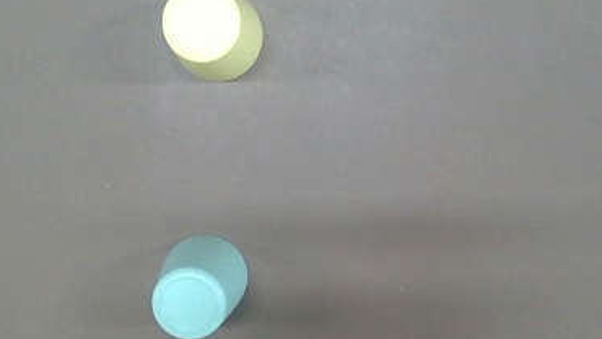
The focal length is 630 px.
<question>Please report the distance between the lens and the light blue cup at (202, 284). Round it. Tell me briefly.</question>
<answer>In camera coordinates, the light blue cup at (202, 284) has a depth of 47 centimeters.</answer>
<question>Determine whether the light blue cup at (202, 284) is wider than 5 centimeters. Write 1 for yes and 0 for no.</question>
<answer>1</answer>
